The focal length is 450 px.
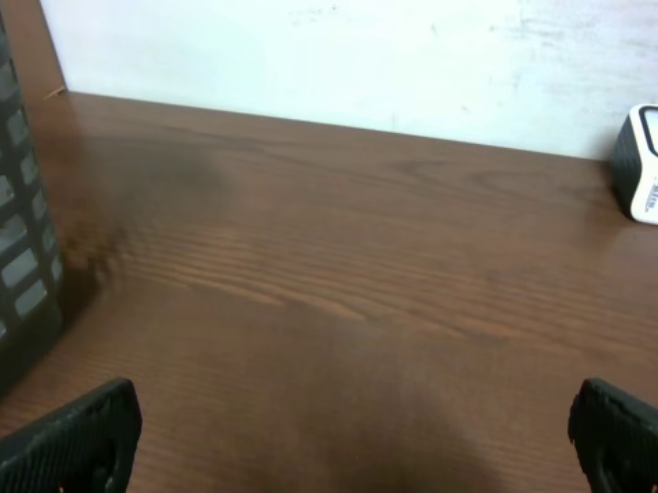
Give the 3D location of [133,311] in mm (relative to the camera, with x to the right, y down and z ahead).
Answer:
(-141, 47, 330)

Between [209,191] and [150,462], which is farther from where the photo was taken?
[209,191]

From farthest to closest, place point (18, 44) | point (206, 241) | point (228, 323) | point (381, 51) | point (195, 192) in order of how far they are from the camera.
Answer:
point (18, 44) > point (381, 51) > point (195, 192) > point (206, 241) > point (228, 323)

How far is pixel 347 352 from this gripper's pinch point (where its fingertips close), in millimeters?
211

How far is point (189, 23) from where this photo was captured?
0.579 m

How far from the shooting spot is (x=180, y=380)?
28.4 cm

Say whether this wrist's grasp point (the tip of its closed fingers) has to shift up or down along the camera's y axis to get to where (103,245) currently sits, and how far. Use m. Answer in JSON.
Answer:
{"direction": "up", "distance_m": 0.034}

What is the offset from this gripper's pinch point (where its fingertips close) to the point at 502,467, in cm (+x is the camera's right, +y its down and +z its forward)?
(9.2, 8.9, 14.5)

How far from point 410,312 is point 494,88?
339 mm

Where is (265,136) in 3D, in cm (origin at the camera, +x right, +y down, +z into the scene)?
(-8.1, -14.1, 57.7)

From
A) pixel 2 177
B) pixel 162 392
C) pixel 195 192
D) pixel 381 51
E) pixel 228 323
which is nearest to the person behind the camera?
pixel 2 177

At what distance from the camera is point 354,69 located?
560mm

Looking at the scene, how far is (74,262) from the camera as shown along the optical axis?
1.222 ft

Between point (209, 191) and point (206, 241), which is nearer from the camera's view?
point (206, 241)

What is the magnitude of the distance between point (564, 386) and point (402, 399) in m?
0.109

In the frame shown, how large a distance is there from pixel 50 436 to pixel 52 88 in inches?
29.08

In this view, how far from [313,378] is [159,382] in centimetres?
9.5

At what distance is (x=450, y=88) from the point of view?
540 mm

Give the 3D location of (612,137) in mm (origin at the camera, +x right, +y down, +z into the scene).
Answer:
(347, -134, 523)

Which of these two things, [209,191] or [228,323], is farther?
[209,191]

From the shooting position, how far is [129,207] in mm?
438

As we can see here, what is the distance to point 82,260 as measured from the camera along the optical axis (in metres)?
0.374

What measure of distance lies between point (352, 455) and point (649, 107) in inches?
18.14

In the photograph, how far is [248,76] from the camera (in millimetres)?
600

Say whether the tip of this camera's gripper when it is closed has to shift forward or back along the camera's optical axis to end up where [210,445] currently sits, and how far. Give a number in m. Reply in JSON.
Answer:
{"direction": "forward", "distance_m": 0.155}

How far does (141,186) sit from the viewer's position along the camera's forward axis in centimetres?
46.9

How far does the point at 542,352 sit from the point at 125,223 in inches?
14.46
